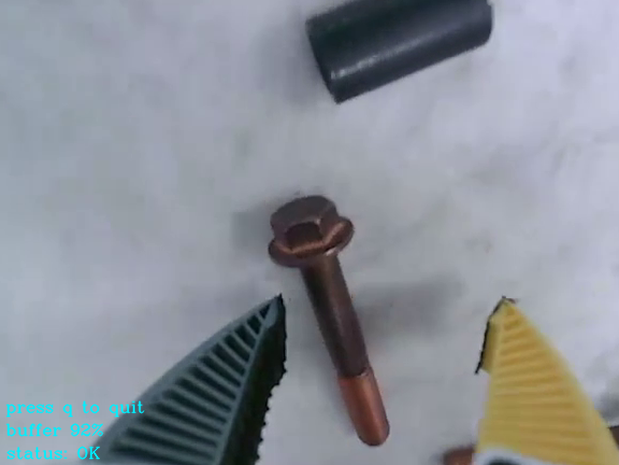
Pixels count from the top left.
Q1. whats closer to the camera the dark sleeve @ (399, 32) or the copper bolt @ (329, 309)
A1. dark sleeve

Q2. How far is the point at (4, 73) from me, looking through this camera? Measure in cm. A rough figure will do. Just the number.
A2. 11

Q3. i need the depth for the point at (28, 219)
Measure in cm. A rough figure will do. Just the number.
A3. 12

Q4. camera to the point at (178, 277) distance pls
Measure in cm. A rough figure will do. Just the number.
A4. 13

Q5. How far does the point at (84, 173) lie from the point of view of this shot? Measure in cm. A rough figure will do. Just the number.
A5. 12

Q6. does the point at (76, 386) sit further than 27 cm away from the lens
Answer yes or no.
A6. no

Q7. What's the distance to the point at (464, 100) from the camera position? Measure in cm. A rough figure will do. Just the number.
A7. 12

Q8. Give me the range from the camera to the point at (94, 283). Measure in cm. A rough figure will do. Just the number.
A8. 13

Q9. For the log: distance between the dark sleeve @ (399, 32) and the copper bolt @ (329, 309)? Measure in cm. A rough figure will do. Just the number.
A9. 7

